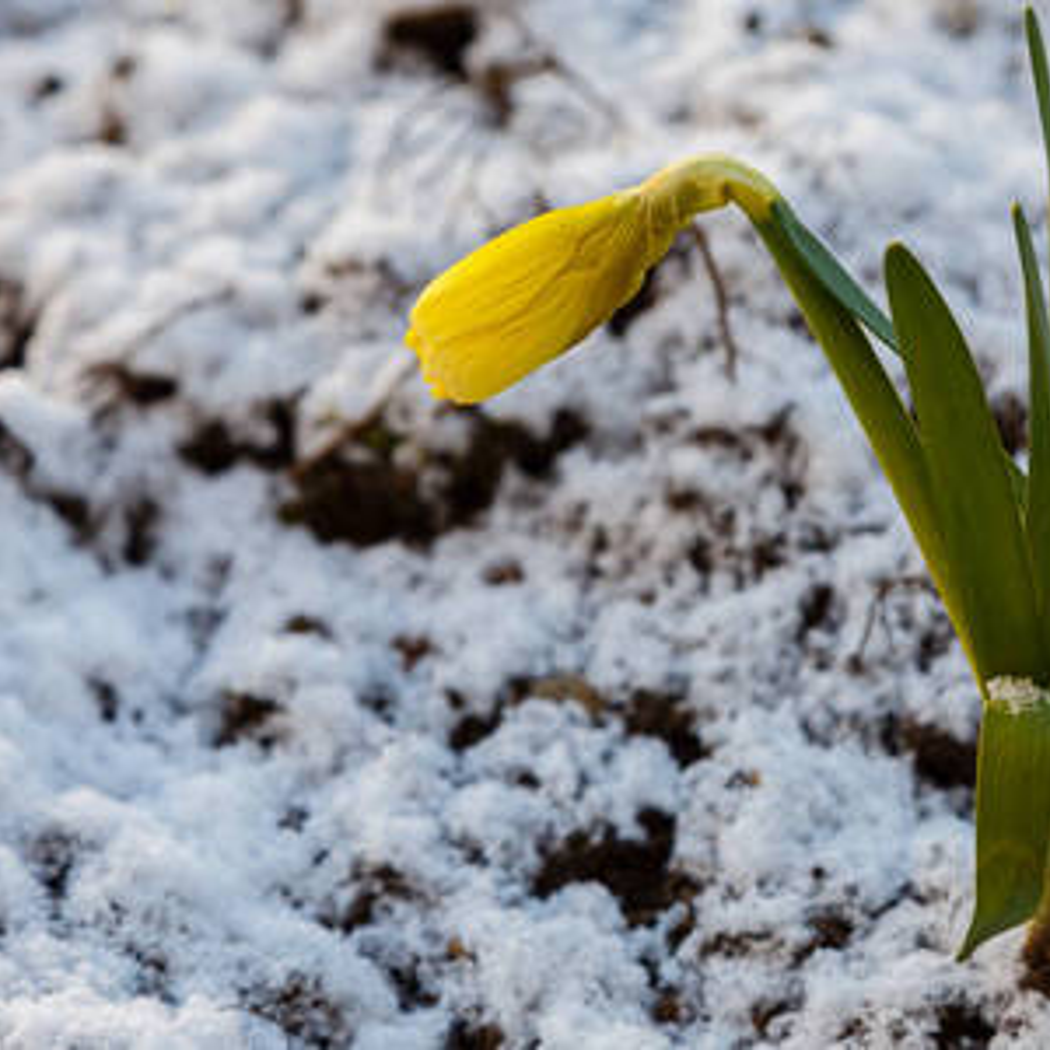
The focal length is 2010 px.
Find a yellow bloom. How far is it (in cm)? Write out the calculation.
Location: (561, 278)
Edge pixels: (421, 362), (743, 166)
Size in the image = √((743 − 421)² + (362 − 166)²) = 377 px
Actual size ≈ 4.7 cm
Distance from the camera = focal length × actual size / size in the image = 2010 × 4.7 / 377 = 25.1 cm
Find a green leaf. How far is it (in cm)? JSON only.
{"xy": [1048, 481], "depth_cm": 26.0}
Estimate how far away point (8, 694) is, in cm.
34.3
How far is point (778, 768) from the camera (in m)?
0.331
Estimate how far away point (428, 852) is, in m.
0.326
